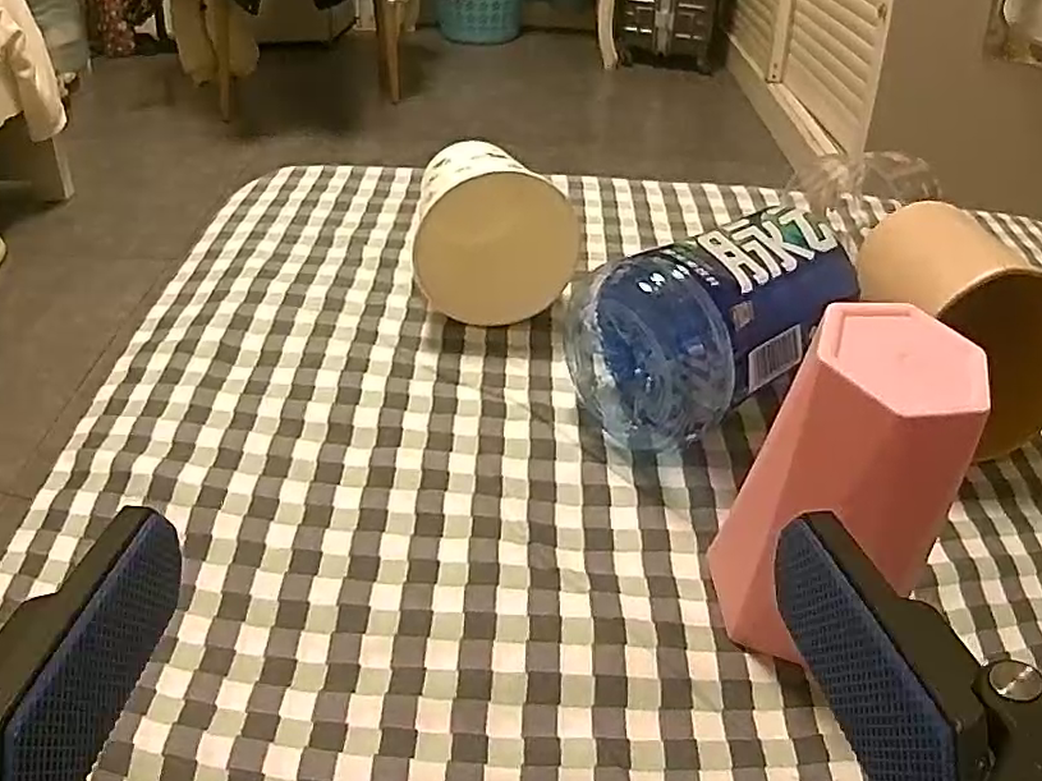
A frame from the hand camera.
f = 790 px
What depth direction, closer to the camera or farther from it, takes the white paper cup at x=494, y=235 to the pink hexagonal cup at x=877, y=426? Answer: closer
With the gripper camera view in mind, would the white paper cup at x=494, y=235 be wider than 5 inches? Answer: No.
which direction does the white paper cup at x=494, y=235 need to be dragged to reach the pink hexagonal cup at x=877, y=426, right or left? Answer: right
Would a person carrying the white paper cup at x=494, y=235 over to the brown paper cup at x=935, y=258 have to move it toward the right or the left side of the photo? Answer: right
